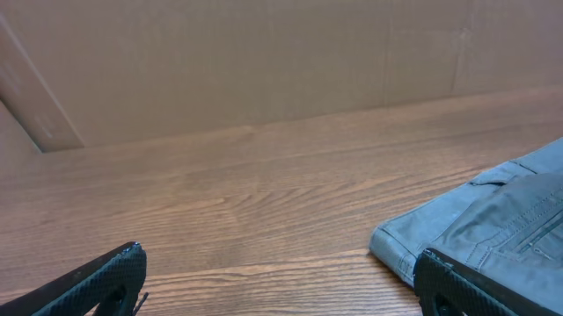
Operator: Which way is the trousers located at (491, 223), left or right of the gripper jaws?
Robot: Right.
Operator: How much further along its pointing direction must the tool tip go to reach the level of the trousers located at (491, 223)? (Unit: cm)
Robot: 17.2cm.
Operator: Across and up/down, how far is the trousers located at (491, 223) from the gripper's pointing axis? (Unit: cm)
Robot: Right 22.4cm and down 12.3cm.
